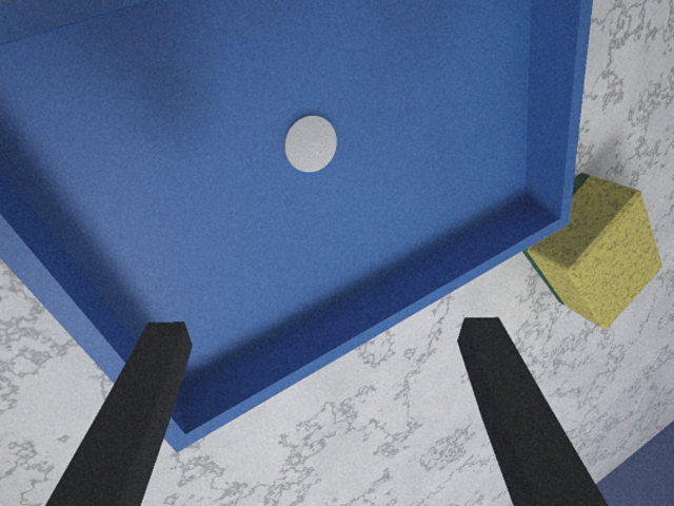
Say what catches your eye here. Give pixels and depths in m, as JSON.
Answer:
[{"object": "tray", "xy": [216, 199], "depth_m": 0.157}, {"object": "sponge", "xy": [598, 251], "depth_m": 0.234}, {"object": "coin", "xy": [310, 143], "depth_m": 0.162}]

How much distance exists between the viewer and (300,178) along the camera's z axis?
16.9 cm

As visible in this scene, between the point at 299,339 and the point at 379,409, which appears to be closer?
the point at 299,339

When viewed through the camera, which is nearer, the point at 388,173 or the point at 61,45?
the point at 61,45

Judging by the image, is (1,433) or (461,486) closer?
(1,433)

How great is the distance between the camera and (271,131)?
15.4 centimetres

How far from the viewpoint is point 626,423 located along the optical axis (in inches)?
21.28

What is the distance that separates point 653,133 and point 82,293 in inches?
13.36

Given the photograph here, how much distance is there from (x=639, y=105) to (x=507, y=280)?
134 mm

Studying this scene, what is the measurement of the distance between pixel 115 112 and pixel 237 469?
199 millimetres

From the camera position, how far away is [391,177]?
0.620 ft

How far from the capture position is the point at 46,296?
0.398 feet

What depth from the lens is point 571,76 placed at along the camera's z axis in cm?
18.0

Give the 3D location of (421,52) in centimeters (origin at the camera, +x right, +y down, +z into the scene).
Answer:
(3.5, -8.2, 16.8)

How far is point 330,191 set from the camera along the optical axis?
17.8 centimetres

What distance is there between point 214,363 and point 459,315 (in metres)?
0.156

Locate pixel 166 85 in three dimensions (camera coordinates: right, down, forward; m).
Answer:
(-0.055, -0.054, 0.133)

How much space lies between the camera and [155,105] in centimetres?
13.4
